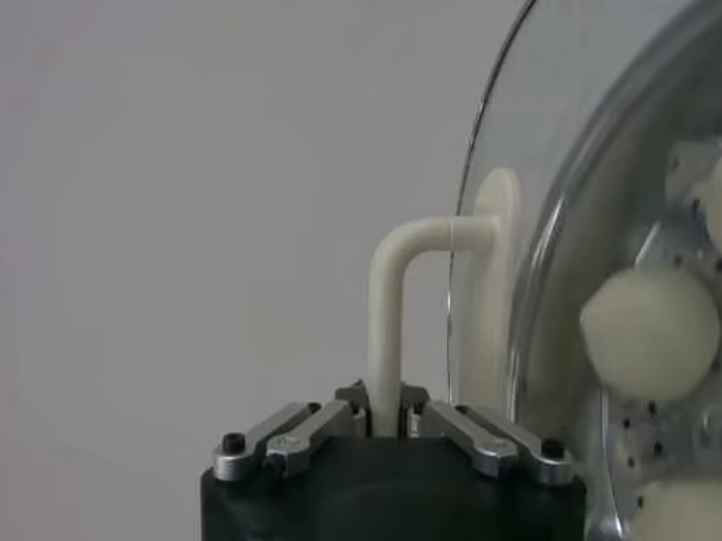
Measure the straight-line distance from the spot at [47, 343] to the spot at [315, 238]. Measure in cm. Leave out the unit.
30.9
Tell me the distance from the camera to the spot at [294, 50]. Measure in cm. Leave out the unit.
48.7
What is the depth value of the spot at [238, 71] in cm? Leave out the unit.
48.8
